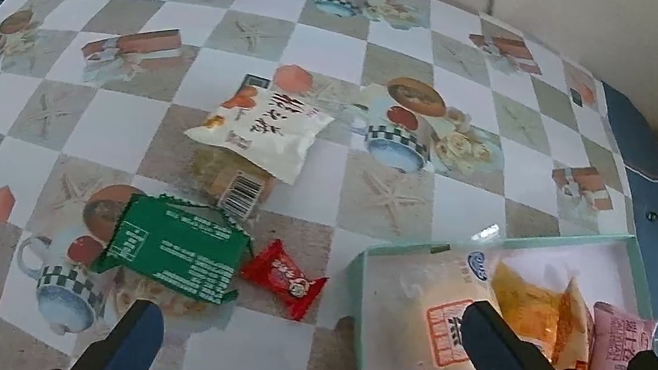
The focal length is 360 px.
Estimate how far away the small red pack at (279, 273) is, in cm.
19.7
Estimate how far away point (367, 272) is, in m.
0.18
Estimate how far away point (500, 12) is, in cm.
37.1
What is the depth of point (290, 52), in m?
0.28
